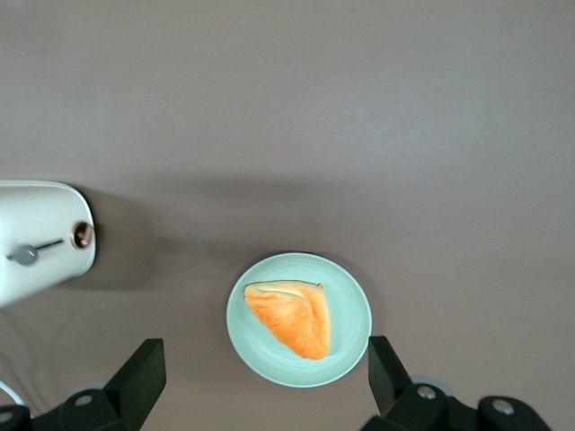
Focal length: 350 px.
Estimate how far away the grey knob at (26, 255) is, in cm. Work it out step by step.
True size ~ 2.4 cm
Edge pixels: (15, 250), (36, 260)
Size in pixels = sqrt((36 - 15)**2 + (260 - 250)**2) = 23 px
Depth = focal length * true size / size in pixels = 350 * 2.4 / 23 = 36.5 cm
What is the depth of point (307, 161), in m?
0.460
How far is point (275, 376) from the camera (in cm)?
49.8
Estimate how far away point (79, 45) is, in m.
0.468
